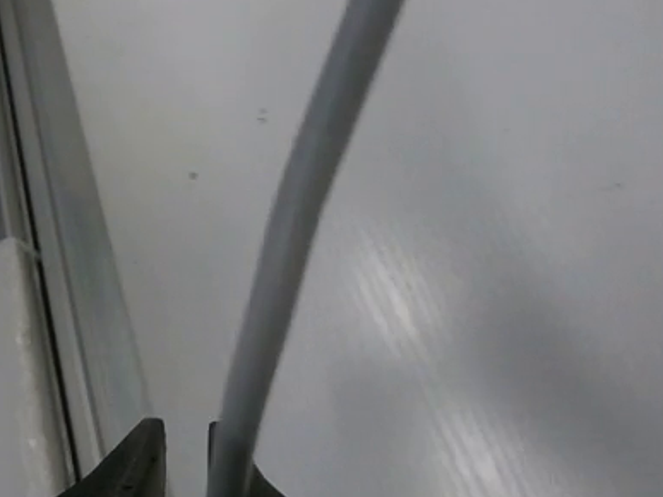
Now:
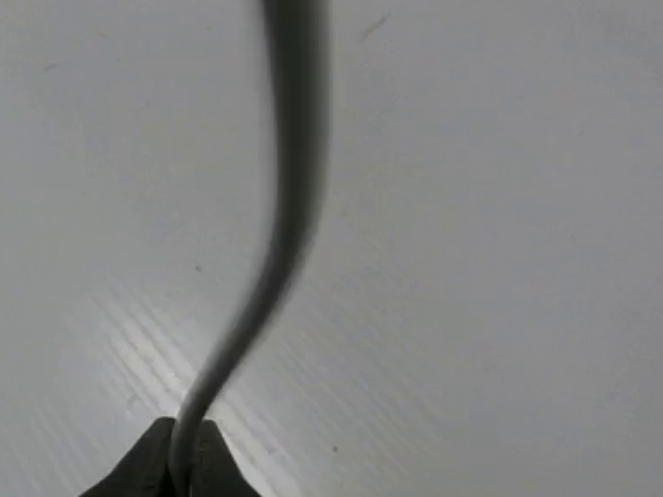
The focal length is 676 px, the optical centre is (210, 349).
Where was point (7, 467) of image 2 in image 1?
[488, 84]
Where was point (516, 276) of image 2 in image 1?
out of view
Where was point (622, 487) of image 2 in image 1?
out of view
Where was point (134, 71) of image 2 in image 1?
out of view
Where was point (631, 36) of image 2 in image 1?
out of view
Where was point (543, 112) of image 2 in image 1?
out of view
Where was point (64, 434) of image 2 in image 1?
[544, 65]
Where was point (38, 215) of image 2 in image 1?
out of view
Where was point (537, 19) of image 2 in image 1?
out of view
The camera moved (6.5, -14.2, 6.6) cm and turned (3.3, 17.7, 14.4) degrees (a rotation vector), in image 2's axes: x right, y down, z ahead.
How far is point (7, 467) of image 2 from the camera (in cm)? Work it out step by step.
In image 1: (488, 84)
Lens distortion: small
Without the rotation = (488, 84) rotated by (-3.3, -17.7, -14.4) degrees = (201, 111)
Shift in y = 111 − 467 = -356 px
Pixels from centre = 111 − 349 = -238 px
Depth = (focal length × move down − pixels from centre × move ahead) / shift = (676 × (-14.2) − (-238) × 6.6) / (-356) = (-9599.2 − (-1570.8)) / (-356) = -8028.4 / (-356) = 22.6 cm
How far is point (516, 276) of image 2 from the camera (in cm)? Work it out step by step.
In image 1: out of view, so can't triangulate
Estimated depth ≈ 21.9 cm
